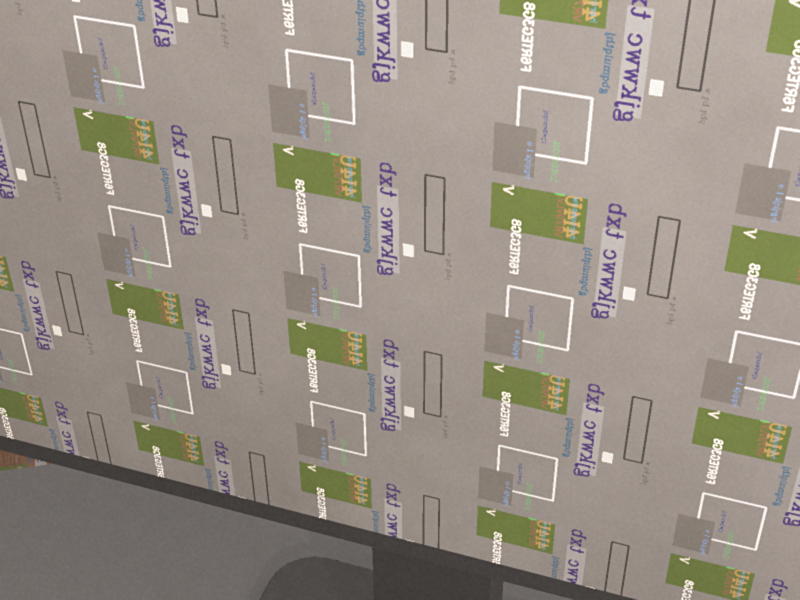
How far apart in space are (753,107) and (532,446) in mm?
167

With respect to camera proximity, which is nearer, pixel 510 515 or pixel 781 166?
pixel 781 166

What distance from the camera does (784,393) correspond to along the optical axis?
1.414 feet

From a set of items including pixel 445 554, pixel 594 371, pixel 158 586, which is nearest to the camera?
pixel 594 371

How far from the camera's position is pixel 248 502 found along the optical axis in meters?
0.564

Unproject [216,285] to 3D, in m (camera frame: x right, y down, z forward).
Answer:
(-0.070, -0.006, 0.489)

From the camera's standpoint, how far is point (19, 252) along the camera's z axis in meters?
0.514

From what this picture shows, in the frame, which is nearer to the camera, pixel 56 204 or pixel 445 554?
pixel 56 204

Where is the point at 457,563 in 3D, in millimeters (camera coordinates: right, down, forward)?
(24, 112, 542)

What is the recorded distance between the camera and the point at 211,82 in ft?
1.415

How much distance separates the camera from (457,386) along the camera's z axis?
0.479 m

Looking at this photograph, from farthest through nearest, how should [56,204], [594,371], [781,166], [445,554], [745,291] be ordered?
1. [445,554]
2. [56,204]
3. [594,371]
4. [745,291]
5. [781,166]

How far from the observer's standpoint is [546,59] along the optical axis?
38.5 cm

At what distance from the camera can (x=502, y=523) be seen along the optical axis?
51.7 centimetres

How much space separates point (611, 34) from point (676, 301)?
0.097 m

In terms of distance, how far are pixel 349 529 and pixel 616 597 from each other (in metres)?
0.116

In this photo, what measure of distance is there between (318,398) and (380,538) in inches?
3.11

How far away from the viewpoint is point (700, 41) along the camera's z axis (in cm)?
36.5

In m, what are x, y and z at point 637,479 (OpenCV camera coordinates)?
(0.089, 0.067, 0.477)

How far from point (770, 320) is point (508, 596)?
0.336 metres

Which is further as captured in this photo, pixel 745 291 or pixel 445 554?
pixel 445 554

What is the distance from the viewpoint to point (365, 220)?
0.445 metres

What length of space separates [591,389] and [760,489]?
0.071 metres
